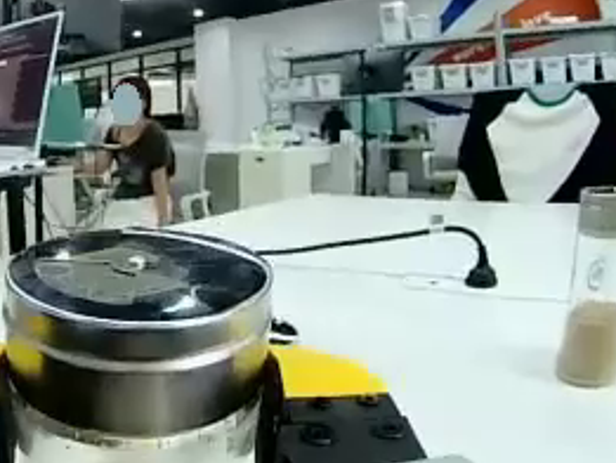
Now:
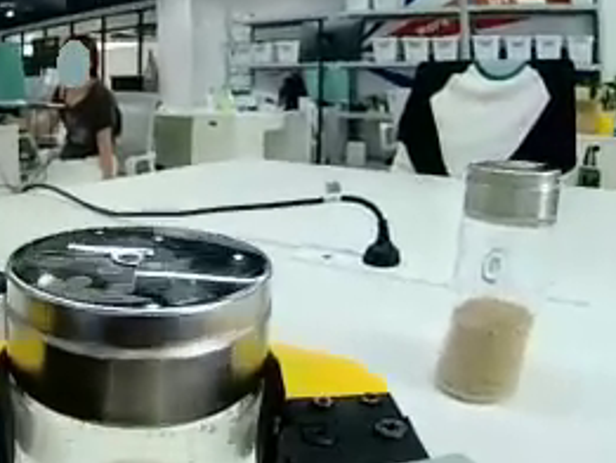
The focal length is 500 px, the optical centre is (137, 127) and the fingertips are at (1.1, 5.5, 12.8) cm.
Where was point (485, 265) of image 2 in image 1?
[589, 275]
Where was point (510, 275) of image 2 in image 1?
[612, 281]
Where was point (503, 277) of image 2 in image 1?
[606, 283]
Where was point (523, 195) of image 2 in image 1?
out of view
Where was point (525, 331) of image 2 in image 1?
out of view
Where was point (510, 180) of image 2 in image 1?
out of view
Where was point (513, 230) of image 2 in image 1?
out of view
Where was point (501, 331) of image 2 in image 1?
[610, 328]
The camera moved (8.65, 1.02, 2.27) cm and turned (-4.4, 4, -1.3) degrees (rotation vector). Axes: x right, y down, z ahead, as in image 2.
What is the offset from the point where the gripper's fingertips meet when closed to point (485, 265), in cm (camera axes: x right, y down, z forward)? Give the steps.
Same point in image 1: (589, 275)
Lens distortion: too large to triangulate
Estimated depth ≈ 18.9 cm
Right of the camera ≈ 16.6 cm
Down from the camera ≈ 6.6 cm
From the fingertips = (right, down, depth) - fingertips = (16.6, 6.6, 18.9) - (1.1, 5.5, 12.8) = (15.5, 1.1, 6.1) cm
Between the fingers? no
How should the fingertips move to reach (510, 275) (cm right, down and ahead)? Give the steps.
Same point in image 1: (612, 281)
Lens distortion: too large to triangulate
Estimated depth ≈ 17.7 cm
Right of the camera ≈ 17.4 cm
Down from the camera ≈ 6.9 cm
From the fingertips = (right, down, depth) - fingertips = (17.4, 6.9, 17.7) - (1.1, 5.5, 12.8) = (16.3, 1.4, 4.9) cm
Between the fingers? no
